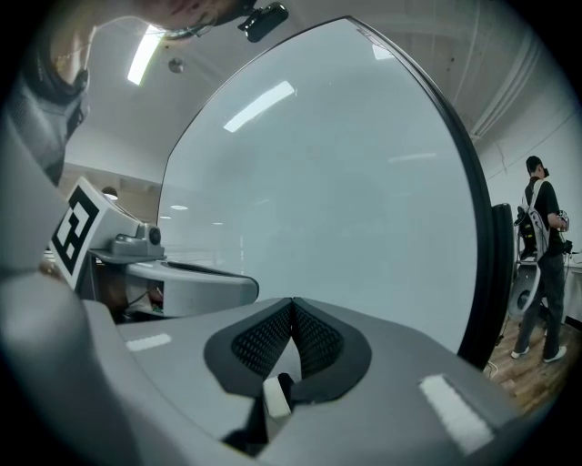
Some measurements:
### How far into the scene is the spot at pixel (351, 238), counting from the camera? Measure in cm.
about 15.0 cm

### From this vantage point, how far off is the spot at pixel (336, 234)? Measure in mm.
about 157 mm

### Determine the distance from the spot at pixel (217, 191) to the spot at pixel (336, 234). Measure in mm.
about 255 mm

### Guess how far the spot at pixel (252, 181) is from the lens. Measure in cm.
about 22.0 cm

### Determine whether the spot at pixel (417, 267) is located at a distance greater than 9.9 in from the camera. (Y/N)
N

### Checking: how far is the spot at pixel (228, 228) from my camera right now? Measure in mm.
about 246 mm

